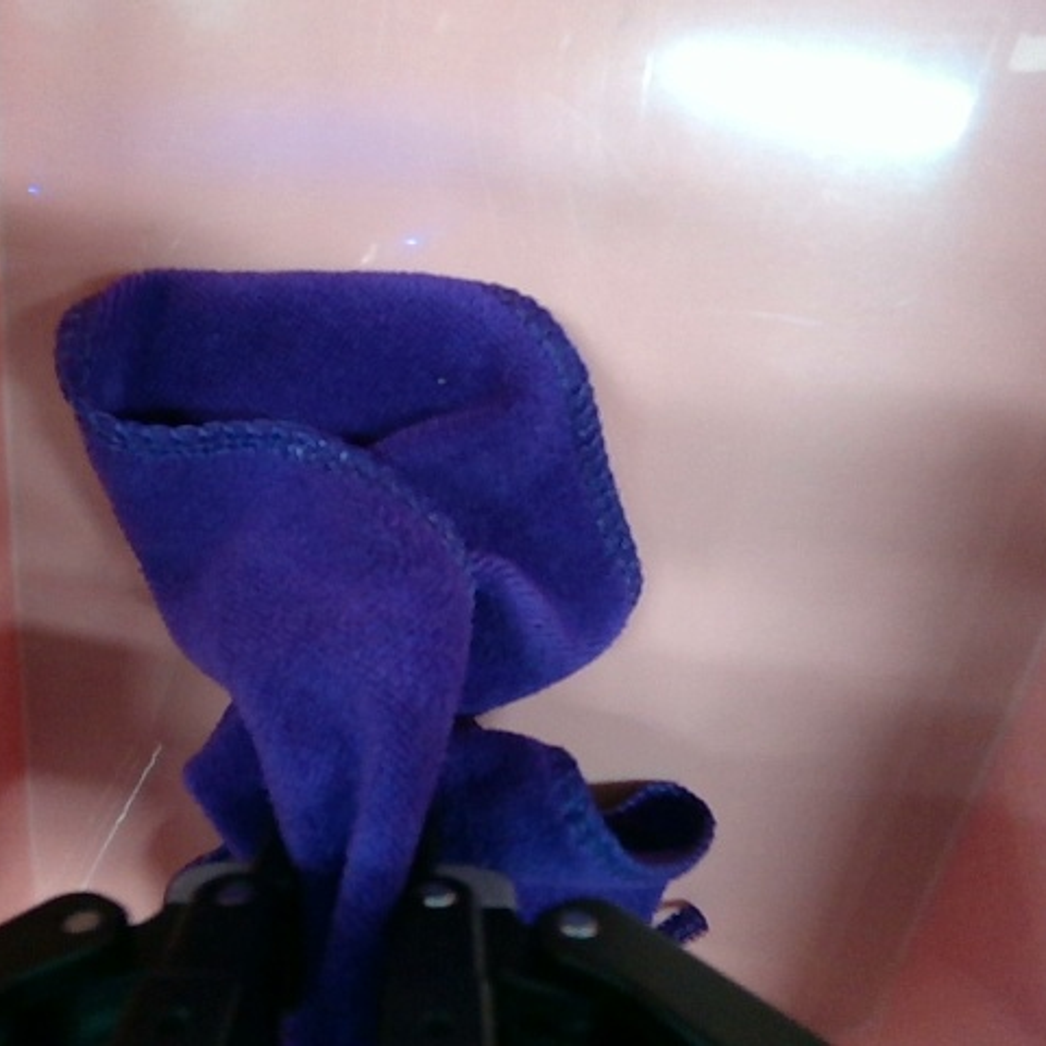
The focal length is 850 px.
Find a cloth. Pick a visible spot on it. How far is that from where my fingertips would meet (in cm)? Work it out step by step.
Where the fingertips would meet: at (361, 833), depth ≈ 16.4 cm
Cloth: at (351, 467), depth ≈ 13.2 cm
Forward = object depth − fingertip depth = 13.2 − 16.4 = -3.2 cm
Right of the fingertips ≈ 0.1 cm
Down from the fingertips ≈ -6.9 cm
Straight-line distance = √(forward² + right² + down²) = √((-3.2)² + 0.1² + (-6.9)²) = 7.6 cm
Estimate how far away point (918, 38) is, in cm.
13.7
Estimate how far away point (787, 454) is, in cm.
16.3
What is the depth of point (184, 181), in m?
0.14
